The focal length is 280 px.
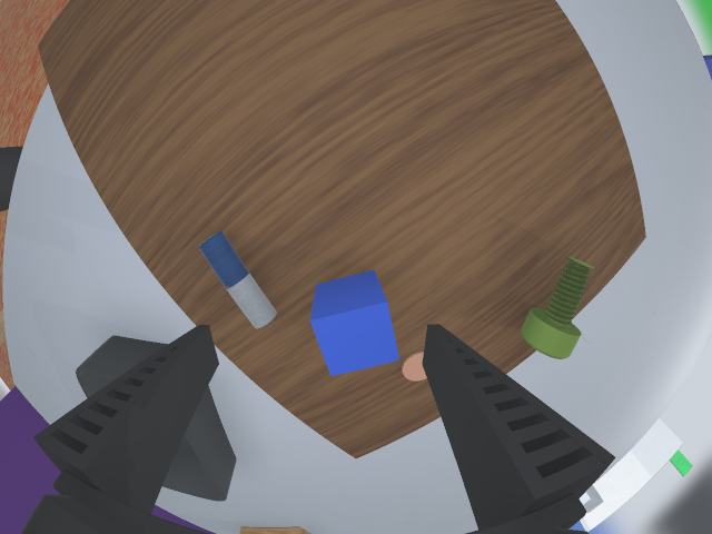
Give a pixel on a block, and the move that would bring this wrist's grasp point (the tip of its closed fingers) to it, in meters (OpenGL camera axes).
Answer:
(353, 324), offset (0.013, 0.006, -0.015)

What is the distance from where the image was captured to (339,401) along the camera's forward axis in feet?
0.546

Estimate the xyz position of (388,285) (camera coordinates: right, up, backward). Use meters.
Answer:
(0.017, -0.009, -0.143)

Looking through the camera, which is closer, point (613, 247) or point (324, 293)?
point (324, 293)

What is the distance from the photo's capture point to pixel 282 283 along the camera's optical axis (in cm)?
13.9

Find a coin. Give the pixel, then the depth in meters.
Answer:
(414, 367), 0.159 meters

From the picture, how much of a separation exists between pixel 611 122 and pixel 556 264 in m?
0.115

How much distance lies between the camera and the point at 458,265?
0.468 feet

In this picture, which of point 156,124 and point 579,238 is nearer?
point 156,124

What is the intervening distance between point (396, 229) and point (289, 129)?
7.0 centimetres

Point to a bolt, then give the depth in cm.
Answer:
[556, 320], 13.2 cm

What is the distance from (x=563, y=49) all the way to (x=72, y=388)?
49.6 cm

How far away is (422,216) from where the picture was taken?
133 millimetres

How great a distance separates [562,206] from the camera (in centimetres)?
13.6

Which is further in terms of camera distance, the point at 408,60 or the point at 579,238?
the point at 579,238

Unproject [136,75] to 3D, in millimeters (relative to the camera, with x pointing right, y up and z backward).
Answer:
(-122, 107, -95)

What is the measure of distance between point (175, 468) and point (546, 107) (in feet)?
1.267

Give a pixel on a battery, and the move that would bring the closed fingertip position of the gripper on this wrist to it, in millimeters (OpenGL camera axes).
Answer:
(237, 279), offset (-42, 22, -31)

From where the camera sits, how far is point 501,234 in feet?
0.455

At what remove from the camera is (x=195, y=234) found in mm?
127

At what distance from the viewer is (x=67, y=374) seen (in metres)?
0.153
